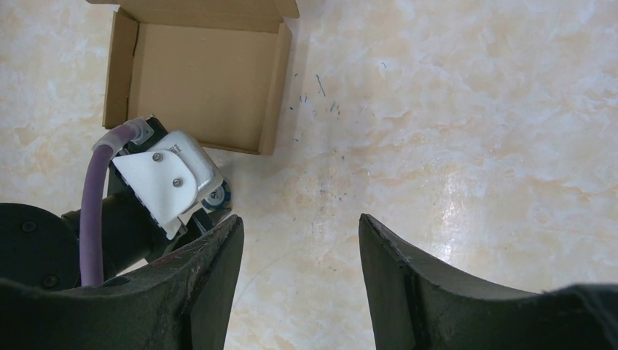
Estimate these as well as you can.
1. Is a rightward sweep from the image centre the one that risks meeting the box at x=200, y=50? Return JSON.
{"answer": "no"}
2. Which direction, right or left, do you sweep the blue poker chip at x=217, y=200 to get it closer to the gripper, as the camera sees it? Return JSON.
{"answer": "right"}
